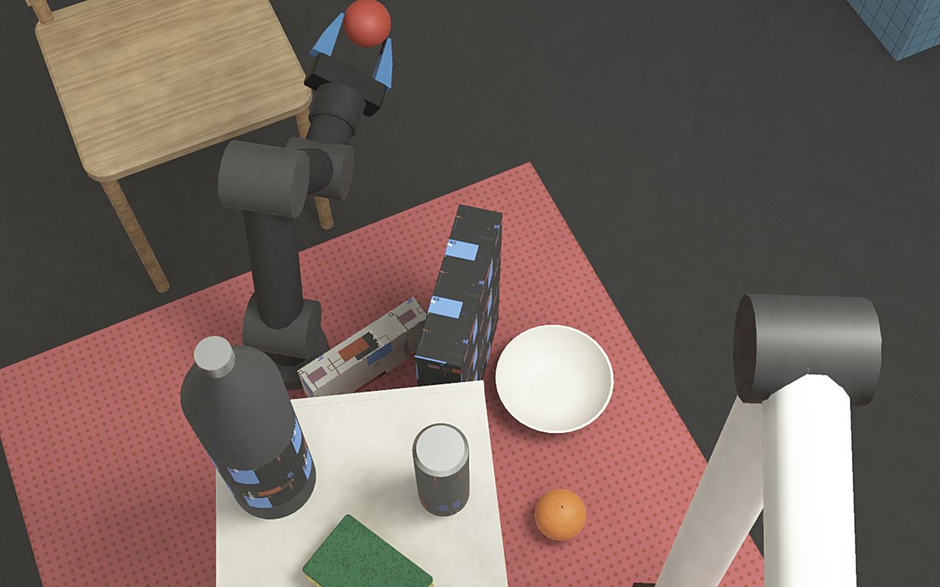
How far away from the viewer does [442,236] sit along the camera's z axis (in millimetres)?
1663

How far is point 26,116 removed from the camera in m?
2.68

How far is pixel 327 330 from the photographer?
5.226ft

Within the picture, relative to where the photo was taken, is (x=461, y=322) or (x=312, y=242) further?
(x=312, y=242)

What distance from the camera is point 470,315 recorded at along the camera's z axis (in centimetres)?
128.5

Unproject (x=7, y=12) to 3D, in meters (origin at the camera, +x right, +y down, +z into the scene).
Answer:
(-1.146, -0.698, 2.828)

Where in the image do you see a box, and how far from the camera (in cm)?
(366,353), 148.3 cm

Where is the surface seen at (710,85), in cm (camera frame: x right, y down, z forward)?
(57.2, -49.5, 271.2)

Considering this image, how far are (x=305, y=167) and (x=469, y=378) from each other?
1.050ft

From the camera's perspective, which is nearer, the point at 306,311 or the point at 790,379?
the point at 790,379

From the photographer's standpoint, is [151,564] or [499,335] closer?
[151,564]

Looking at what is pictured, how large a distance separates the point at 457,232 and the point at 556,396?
12.66 inches

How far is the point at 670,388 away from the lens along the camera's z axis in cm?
234.9

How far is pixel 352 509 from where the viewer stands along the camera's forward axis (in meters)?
1.17

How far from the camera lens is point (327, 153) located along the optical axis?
1.54 m

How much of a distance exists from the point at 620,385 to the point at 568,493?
0.20m

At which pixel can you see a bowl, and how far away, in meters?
(554, 378), 1.553 meters

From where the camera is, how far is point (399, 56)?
2.76 metres

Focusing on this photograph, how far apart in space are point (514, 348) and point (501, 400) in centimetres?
8.2
